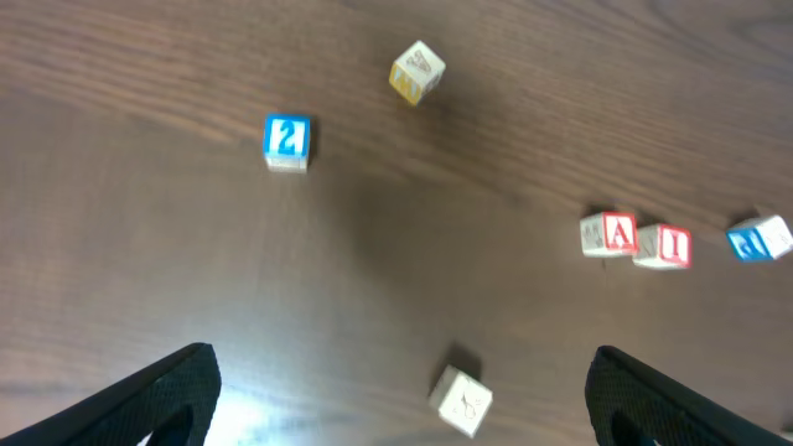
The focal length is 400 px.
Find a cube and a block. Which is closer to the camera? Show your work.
Cube: at (416, 69), depth ~ 31.1 cm
Block: at (461, 398), depth ~ 27.3 cm
Compare the depths: 27.3 < 31.1
Closer: block
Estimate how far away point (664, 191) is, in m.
0.372
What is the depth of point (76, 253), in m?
0.270
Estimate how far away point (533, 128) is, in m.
0.357
